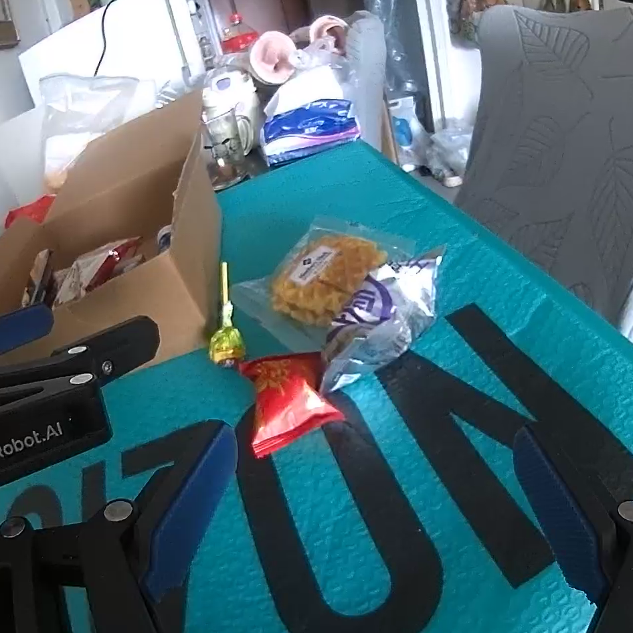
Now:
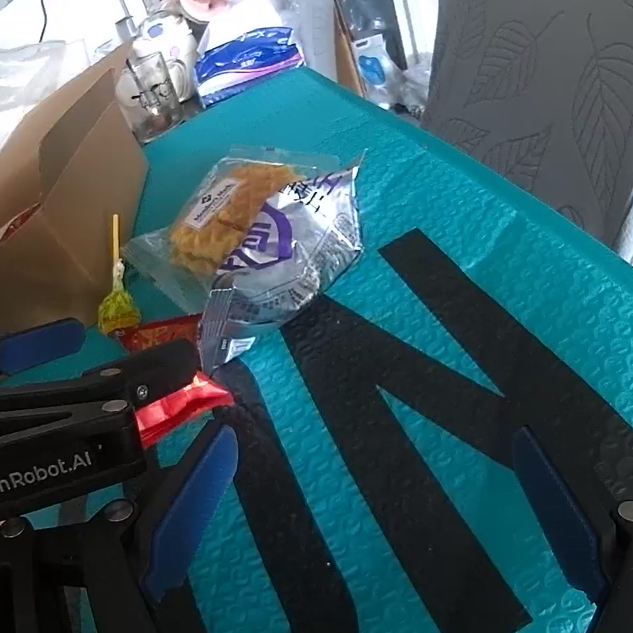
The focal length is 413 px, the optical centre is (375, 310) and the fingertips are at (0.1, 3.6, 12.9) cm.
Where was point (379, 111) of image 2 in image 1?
[432, 194]
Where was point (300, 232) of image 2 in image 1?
[397, 300]
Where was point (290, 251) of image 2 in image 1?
[390, 314]
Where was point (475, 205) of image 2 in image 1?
[516, 287]
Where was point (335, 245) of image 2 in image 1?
[419, 312]
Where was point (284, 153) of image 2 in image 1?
[366, 230]
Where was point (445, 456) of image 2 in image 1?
[498, 458]
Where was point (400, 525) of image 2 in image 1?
[470, 502]
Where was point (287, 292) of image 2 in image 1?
[391, 344]
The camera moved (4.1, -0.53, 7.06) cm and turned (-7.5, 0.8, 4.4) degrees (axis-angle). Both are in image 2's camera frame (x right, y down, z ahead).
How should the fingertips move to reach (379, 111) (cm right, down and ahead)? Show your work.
Match in image 1: (432, 194)
Lens distortion: too large to triangulate
Depth by eye ≈ 30.9 cm
Right of the camera ≈ 0.3 cm
Down from the camera ≈ -16.3 cm
From the fingertips = (right, down, depth) − fingertips = (0.3, -16.3, 30.9) − (0.1, 3.6, 12.9) = (0.2, -19.9, 18.0) cm
Between the fingers? no
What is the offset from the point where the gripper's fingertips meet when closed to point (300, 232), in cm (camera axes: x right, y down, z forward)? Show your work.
Match in image 1: (397, 300)
Lens distortion: small
Corrected for the turn = (397, 300) rotated by (7.5, -0.8, -4.4) degrees = (389, 244)
Disparity in x = 389 − 300 = 89 px
Pixels from centre = 389 − 375 = 14 px
Depth = (focal length × move right − pixels from centre × move ahead) / disparity = (413 × 4.1 − 14 × 7.06) / 89 = (1693.3 − 98.84) / 89 = 1594.46 / 89 = 17.9 cm
Right of the camera ≈ -3.4 cm
Down from the camera ≈ -3.5 cm
From the fingertips = (right, down, depth) − fingertips = (-3.4, -3.5, 17.9) − (0.1, 3.6, 12.9) = (-3.5, -7.1, 5.0) cm
Between the fingers? no
